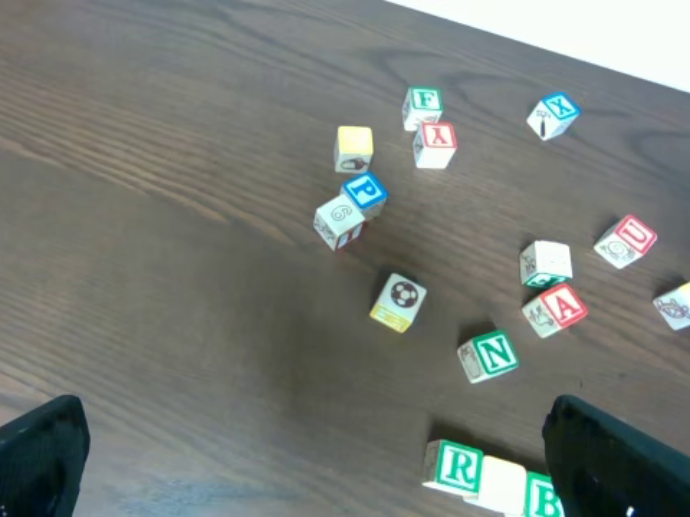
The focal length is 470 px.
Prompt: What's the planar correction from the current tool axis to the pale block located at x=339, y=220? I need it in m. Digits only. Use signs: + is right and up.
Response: 0.022, -0.067

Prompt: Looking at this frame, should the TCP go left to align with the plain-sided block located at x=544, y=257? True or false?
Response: false

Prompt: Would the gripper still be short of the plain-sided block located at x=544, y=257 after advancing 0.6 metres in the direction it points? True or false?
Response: false

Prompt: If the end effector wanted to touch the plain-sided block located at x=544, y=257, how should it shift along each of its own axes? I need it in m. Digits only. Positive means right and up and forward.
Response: 0.190, -0.095, 0.274

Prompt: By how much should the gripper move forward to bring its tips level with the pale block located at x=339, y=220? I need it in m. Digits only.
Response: 0.285

